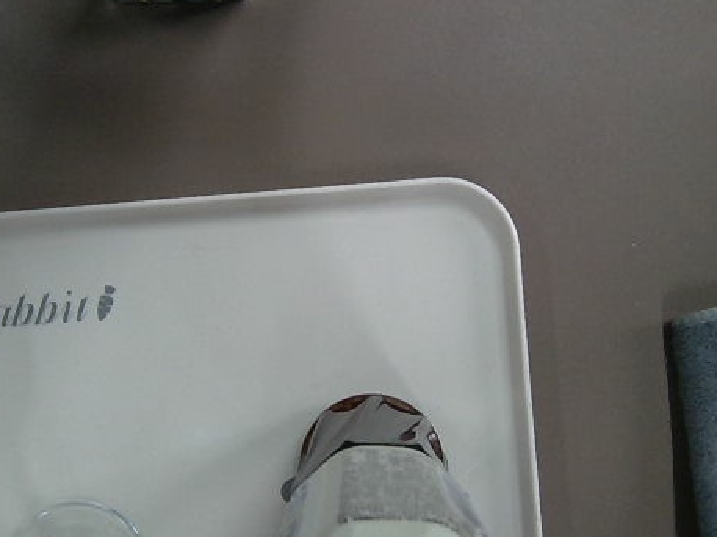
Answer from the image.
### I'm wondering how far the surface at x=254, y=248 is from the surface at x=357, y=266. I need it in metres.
about 0.050 metres

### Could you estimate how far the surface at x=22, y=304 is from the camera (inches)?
about 13.4 inches

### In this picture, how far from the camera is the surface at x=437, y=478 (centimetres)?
about 23.6 centimetres

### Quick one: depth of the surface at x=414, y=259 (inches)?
about 13.5 inches

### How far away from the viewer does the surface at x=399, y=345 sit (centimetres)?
about 34.0 centimetres

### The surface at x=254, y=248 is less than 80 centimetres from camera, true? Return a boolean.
true

